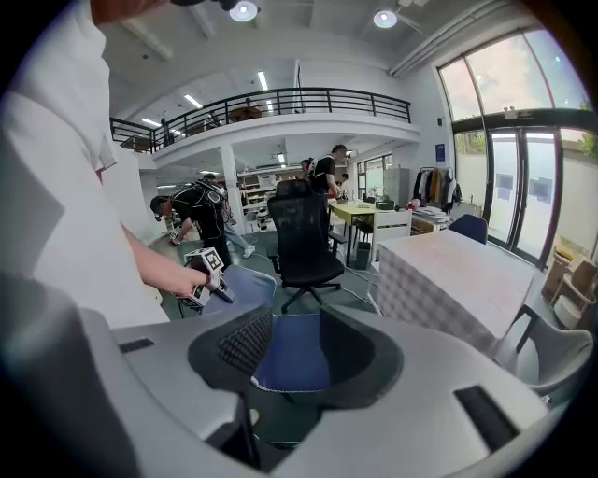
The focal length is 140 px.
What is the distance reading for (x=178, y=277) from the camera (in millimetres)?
267

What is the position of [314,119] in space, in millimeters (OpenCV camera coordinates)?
(368, -2693, 2639)

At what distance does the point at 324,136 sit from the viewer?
3402mm

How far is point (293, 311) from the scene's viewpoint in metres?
1.242

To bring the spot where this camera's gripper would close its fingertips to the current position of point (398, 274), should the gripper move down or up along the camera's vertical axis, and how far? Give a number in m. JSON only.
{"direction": "down", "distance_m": 0.128}

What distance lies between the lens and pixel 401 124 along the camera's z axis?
274.6 cm

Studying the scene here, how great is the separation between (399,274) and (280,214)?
3.453ft

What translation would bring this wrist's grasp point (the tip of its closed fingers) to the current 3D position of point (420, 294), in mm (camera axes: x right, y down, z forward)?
(503, 180, 339)

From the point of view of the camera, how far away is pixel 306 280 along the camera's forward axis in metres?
1.015

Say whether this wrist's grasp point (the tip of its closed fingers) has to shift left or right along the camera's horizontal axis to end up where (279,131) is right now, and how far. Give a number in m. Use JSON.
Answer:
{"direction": "left", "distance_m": 0.418}

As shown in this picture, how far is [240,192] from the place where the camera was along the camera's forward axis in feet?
11.205

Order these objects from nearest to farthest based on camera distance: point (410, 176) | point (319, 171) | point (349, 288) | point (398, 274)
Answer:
point (398, 274), point (349, 288), point (319, 171), point (410, 176)

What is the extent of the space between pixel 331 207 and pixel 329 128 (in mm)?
2173

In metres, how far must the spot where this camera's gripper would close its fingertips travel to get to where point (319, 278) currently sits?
0.972

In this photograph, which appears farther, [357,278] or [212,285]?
[357,278]

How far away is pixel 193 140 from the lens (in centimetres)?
269.1

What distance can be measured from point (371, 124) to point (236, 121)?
3704mm

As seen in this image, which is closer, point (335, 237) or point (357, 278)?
point (335, 237)

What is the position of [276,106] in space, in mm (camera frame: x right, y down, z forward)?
(-581, -3439, 2899)

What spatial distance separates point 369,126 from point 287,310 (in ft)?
14.302

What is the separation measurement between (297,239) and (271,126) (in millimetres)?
3017

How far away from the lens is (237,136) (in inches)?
110.44

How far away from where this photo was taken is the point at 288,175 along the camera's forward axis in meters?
3.783

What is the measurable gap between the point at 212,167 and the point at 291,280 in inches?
241.53

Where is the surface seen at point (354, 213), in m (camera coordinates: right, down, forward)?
(0.665, -0.284, 1.583)

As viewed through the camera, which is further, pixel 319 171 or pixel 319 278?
pixel 319 171

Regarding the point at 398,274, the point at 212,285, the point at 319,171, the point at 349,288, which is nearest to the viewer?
the point at 212,285
